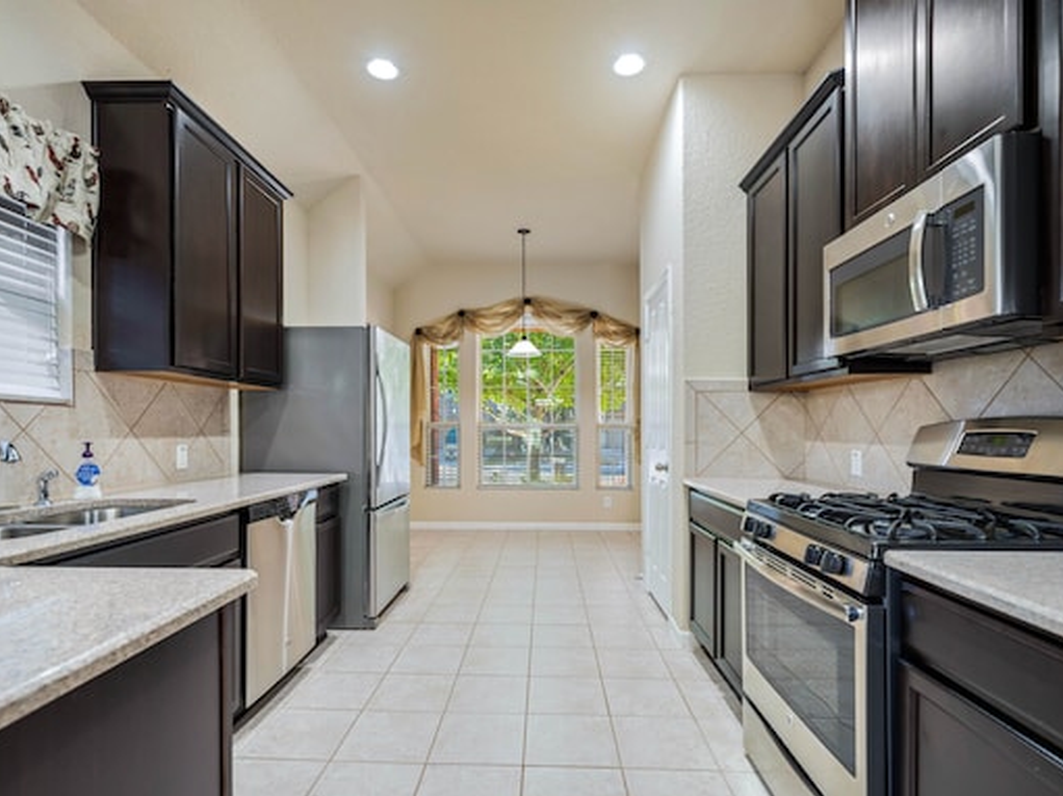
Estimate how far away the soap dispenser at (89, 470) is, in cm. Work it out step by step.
Opposite edges: (87, 441), (87, 498)
Actual size ≈ 21.7 cm
Apparent size = 498 - 441 = 57 px
Focal length ≈ 580 px
Depth = focal length · actual size / apparent size = 580 · 21.7 / 57 = 220.8 cm
